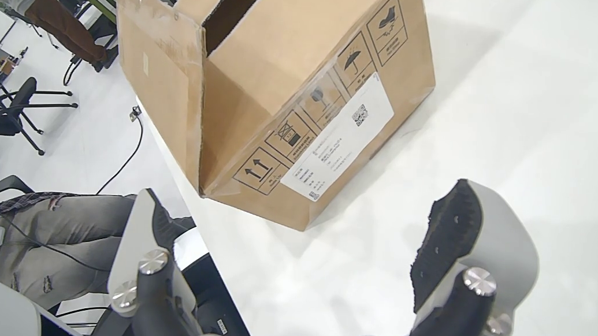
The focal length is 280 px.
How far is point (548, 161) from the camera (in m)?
0.239
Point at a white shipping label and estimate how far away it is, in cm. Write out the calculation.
Pixel: (340, 142)
Endpoints: (297, 192), (385, 92)
Size in pixels = √((385 - 297)² + (192 - 92)²) = 133 px
Physical size ≈ 13.2 cm
Distance = focal length × physical size / size in pixels = 280 × 13.2 / 133 = 27.8 cm
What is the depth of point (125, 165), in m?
1.708
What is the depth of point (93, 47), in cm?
236.5
